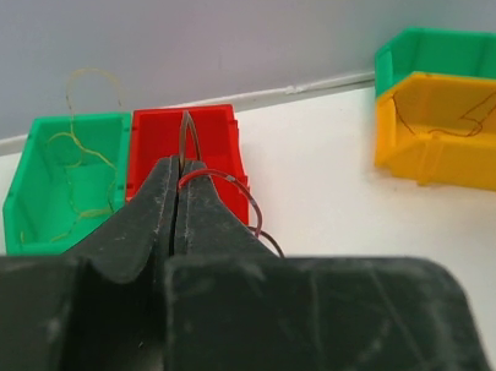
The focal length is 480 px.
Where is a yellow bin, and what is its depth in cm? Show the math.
Pixel: (441, 112)
Edges: (464, 186), (473, 78)
Apparent size = sqrt((473 - 464)^2 + (186 - 78)^2) = 108 px
Real size: about 13.2 cm
Depth = focal length * real size / apparent size = 480 * 13.2 / 108 = 58.7 cm
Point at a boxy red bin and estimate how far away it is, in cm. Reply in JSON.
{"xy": [156, 126], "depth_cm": 57.4}
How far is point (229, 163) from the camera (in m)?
0.540
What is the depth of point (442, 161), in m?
0.532
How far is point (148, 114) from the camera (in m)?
0.566
